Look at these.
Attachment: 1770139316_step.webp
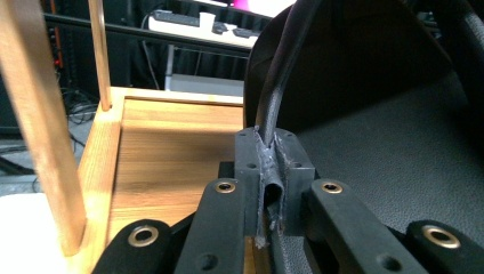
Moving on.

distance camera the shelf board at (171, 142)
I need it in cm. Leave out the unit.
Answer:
20.0
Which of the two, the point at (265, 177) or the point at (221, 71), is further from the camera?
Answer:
point at (221, 71)
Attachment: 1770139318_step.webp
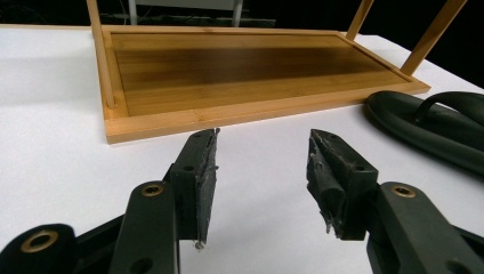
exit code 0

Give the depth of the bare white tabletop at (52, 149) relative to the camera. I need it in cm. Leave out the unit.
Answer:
19.0
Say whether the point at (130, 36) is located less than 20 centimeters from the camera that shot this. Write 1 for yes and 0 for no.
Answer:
0
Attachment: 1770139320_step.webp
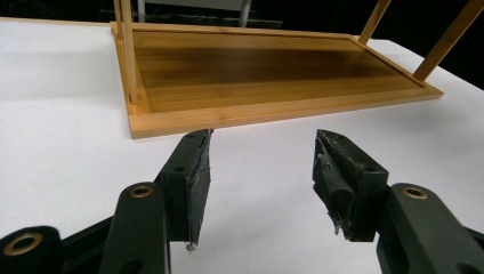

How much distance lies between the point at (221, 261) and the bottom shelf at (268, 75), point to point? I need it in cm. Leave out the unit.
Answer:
24.3
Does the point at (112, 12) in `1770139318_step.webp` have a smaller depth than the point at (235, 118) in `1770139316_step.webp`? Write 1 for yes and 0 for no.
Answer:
0
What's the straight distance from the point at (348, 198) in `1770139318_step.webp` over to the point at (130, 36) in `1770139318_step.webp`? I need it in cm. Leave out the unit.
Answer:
35.4
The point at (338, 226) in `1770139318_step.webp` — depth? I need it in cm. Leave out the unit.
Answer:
8.1
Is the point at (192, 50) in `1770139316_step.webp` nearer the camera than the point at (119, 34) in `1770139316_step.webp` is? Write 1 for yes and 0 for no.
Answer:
0
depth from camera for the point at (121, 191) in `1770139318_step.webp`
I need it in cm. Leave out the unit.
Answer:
17.5
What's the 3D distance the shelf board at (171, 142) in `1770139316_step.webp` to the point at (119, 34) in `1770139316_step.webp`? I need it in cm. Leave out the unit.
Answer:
97.0
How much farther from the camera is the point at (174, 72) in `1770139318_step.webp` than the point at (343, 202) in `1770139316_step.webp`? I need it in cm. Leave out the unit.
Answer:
22.7
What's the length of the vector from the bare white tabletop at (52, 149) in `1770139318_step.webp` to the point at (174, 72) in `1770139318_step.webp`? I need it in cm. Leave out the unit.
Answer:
14.9
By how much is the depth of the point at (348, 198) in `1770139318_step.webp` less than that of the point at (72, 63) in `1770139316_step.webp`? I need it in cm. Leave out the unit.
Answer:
152.6
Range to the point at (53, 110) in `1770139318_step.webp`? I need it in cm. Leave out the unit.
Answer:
22.0
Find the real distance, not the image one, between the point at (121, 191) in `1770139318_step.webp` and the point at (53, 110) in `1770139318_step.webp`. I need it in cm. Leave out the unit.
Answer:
11.4
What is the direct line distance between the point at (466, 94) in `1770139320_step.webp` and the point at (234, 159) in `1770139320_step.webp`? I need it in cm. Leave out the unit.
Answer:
47.6
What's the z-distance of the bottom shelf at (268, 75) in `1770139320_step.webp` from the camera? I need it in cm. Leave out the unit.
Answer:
32.8
